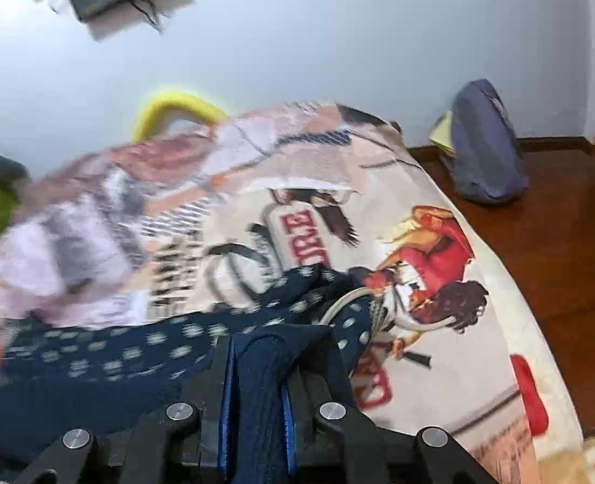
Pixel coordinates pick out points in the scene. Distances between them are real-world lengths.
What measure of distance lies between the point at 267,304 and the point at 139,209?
35.3cm

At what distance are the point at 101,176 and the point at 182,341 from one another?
1.389ft

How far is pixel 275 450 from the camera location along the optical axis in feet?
0.24

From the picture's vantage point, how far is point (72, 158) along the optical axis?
124.1 centimetres

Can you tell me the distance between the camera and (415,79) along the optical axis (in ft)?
3.82

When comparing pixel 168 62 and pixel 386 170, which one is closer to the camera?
pixel 386 170

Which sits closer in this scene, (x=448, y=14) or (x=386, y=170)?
(x=386, y=170)

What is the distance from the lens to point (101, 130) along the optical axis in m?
1.18

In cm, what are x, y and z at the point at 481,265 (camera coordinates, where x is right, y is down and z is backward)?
(22.3, 2.4, -35.7)

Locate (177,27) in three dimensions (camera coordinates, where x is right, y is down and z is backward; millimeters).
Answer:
(-399, -787, -964)

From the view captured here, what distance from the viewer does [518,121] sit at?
127.6cm

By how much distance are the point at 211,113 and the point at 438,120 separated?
0.94m

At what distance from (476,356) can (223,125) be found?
54.0cm

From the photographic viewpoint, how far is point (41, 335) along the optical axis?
276mm

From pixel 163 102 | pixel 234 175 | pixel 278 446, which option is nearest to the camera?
pixel 278 446

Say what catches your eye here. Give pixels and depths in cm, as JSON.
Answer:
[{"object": "printed bed cover", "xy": [366, 243], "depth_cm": 38.9}]

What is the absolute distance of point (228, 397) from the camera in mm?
78

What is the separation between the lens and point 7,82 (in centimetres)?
92.0
